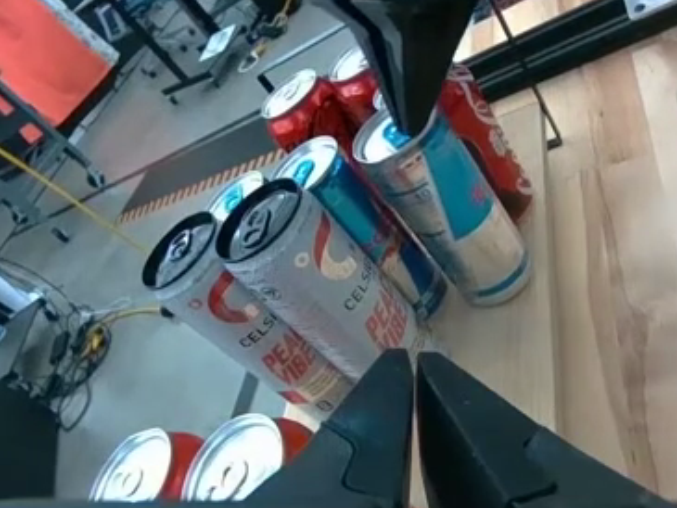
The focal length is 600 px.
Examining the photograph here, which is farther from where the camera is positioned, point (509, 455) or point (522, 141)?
point (522, 141)

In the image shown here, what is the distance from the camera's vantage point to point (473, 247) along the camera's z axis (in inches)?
13.65

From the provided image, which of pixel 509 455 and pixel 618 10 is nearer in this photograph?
pixel 509 455

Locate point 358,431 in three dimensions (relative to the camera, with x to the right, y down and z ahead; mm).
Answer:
(3, 21, 71)

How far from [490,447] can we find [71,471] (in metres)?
2.55

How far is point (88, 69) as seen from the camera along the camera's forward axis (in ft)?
16.53

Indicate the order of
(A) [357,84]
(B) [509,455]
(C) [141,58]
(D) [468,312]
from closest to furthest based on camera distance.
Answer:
(B) [509,455], (D) [468,312], (A) [357,84], (C) [141,58]

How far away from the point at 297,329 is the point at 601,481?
0.876 ft

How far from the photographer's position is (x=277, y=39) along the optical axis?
13.242 ft

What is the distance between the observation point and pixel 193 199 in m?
3.15

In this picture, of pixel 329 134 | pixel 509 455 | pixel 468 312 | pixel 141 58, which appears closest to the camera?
pixel 509 455

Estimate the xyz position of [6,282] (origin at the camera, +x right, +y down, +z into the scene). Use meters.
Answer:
(-1.756, 0.154, 3.218)

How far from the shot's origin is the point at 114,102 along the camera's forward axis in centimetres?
527.8

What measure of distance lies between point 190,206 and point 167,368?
3.425 feet

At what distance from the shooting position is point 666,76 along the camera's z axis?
1.596ft

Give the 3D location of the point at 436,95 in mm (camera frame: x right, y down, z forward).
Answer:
(48, -77, 291)

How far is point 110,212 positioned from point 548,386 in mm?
3810

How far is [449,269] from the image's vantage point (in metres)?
0.36

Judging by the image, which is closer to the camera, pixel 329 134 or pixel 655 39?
pixel 329 134

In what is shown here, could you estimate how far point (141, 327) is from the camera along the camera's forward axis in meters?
2.67

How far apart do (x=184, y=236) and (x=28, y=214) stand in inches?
175.87

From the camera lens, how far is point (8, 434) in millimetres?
2247

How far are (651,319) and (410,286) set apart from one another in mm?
150
